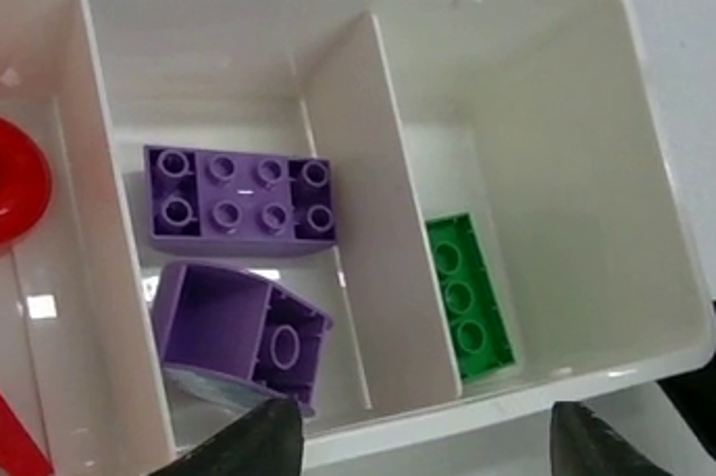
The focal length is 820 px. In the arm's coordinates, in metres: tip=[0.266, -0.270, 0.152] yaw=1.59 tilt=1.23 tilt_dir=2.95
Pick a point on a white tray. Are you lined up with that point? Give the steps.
White tray: at (621, 48)
Spot straight below the gripper: (331, 450)
Offset right in the image ≈ 0.100 m
Offset up in the image ≈ 0.145 m
Image right, in the arm's axes = (cos(yaw), sin(yaw)) = (cos(1.59), sin(1.59)) = (-0.019, 1.000)
Image up, in the arm's axes = (-sin(yaw), cos(yaw)) = (-1.000, -0.019)
Move = offset right · image right + offset up · image up = 0.100 · (-0.019, 1.000) + 0.145 · (-1.000, -0.019) = (-0.147, 0.097) m
Target = tip + move = (0.266, -0.270) + (-0.147, 0.097) = (0.119, -0.173) m
Length of the move = √((-0.147)² + 0.097²) = 0.176 m
Lined up (within 0.02 m)? 0.176 ≥ 0.02, so no
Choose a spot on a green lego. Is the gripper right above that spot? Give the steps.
Green lego: at (475, 298)
Spot straight below the gripper: (331, 450)
Offset right in the image ≈ 0.087 m
Offset up in the image ≈ 0.074 m
Image right, in the arm's axes = (cos(yaw), sin(yaw)) = (cos(1.59), sin(1.59)) = (-0.019, 1.000)
Image up, in the arm's axes = (-sin(yaw), cos(yaw)) = (-1.000, -0.019)
Move = offset right · image right + offset up · image up = 0.087 · (-0.019, 1.000) + 0.074 · (-1.000, -0.019) = (-0.076, 0.086) m
Target = tip + move = (0.266, -0.270) + (-0.076, 0.086) = (0.190, -0.184) m
Length of the move = √((-0.076)² + 0.086²) = 0.115 m
Lined up (within 0.02 m)? 0.115 ≥ 0.02, so no
